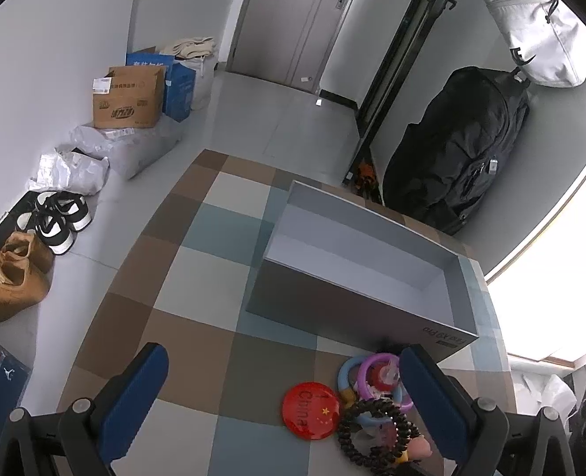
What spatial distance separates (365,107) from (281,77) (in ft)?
2.62

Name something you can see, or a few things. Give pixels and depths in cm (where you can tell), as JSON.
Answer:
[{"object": "blue ring", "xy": [343, 376]}, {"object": "black backpack", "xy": [460, 146], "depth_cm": 44.1}, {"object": "checkered tablecloth", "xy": [194, 314], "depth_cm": 18.5}, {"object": "red round badge", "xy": [310, 409], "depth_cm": 15.6}, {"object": "open grey box", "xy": [354, 297], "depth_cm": 16.6}]

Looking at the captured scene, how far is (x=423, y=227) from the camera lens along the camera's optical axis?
380 millimetres

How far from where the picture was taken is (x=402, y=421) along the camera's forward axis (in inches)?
5.15

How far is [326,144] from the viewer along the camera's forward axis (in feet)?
5.04

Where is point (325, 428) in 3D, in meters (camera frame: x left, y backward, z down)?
(-0.023, -0.148, 0.125)

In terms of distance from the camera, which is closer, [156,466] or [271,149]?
[156,466]

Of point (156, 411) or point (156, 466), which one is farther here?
point (156, 411)

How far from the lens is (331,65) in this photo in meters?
2.05

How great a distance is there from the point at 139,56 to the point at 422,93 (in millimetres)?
1229

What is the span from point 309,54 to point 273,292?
2.48 meters

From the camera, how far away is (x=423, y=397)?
7.6 centimetres

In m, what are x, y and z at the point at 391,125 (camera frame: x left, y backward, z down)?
(-0.498, -1.252, -0.583)

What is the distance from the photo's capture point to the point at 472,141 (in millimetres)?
418

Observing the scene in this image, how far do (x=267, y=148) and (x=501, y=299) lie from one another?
115.0 cm

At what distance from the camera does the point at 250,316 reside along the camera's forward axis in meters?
0.20

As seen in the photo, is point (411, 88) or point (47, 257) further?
point (411, 88)

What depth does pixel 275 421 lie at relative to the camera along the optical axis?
14.9cm
